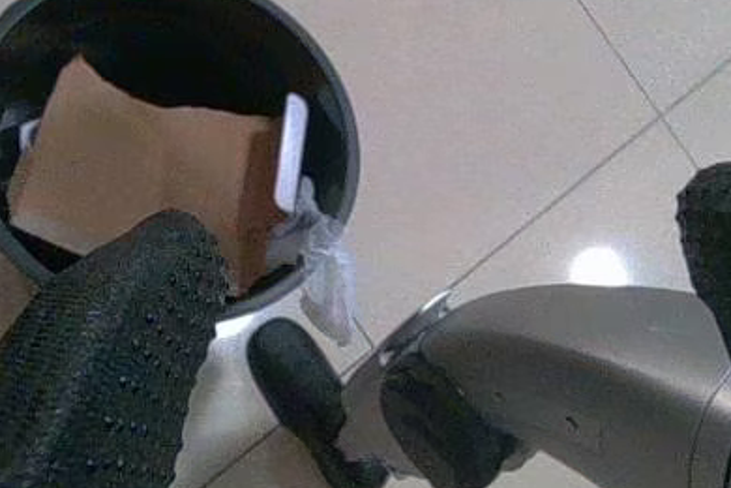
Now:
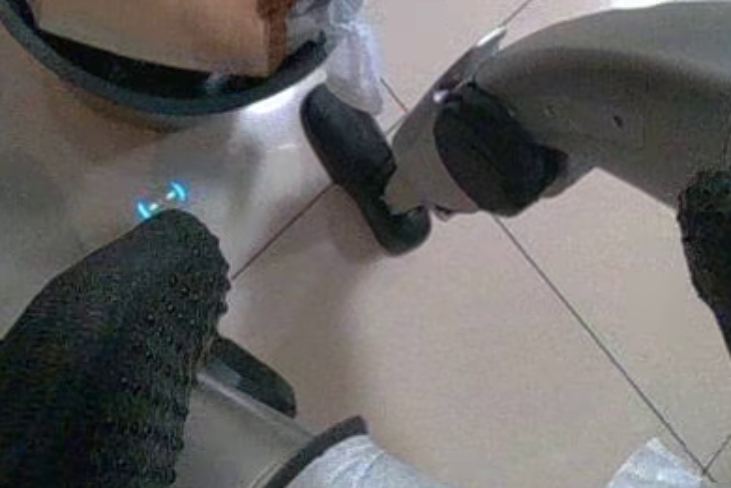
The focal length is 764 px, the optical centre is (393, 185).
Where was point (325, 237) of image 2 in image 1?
[268, 481]
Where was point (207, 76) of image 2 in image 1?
hidden
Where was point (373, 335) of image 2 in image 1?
out of view
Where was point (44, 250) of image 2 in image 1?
out of view
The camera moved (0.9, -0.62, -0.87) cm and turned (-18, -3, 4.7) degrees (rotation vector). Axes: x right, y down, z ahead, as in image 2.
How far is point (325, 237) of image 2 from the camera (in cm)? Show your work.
Match in image 1: (268, 481)
Lens distortion: small
Without the rotation = (268, 481) rotated by (18, 3, -4.7) degrees = (329, 233)
Shift in x = 329 - 325 = 4 px, too small to triangulate
Depth by eye ≈ 71.9 cm
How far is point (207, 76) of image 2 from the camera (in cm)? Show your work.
Match in image 1: hidden, so can't triangulate
Depth by eye ≈ 54.3 cm
